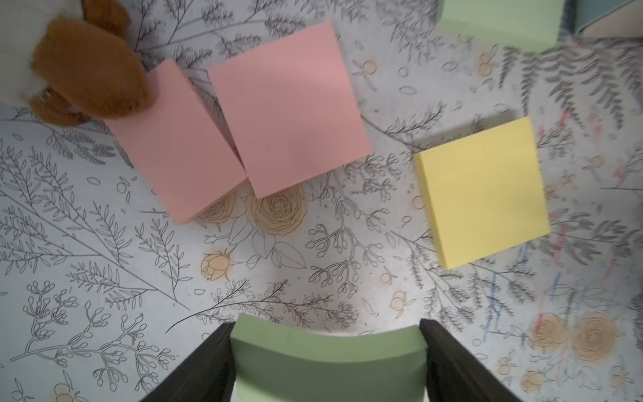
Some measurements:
- Tell me how far into the scene the spot at pixel x=409, y=119 sits, measured from the camera. Answer in centimeters.
- 15.0 centimeters.
- Range to the spot at pixel x=106, y=336 (centimeters)?
- 15.0 centimeters.
- Estimate the distance from the camera to the spot at pixel x=513, y=306. Answer in centimeters.
- 16.7 centimeters.
- Please tell me the depth of the spot at pixel x=522, y=198 as seen from the camera. Answer in centimeters.
- 14.9 centimeters.
- Can you tell if the spot at pixel x=404, y=235 is closer to the camera than the spot at pixel x=217, y=86? Write 1 for yes and 0 for no.
- 0
- At what distance from the camera does the spot at pixel x=372, y=203 appear (centimeters)?
- 15.3 centimeters.
